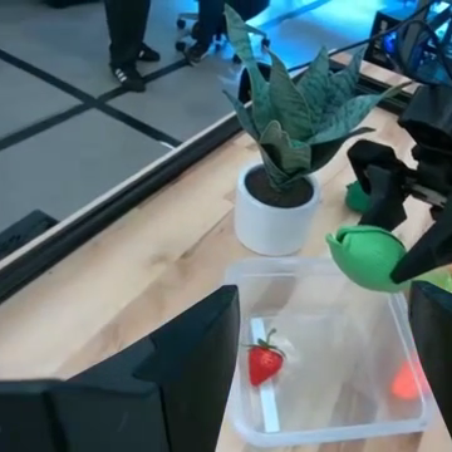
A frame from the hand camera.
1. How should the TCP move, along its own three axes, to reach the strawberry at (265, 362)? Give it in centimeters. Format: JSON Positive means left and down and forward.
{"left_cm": 2.9, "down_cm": 18.5, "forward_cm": 21.2}
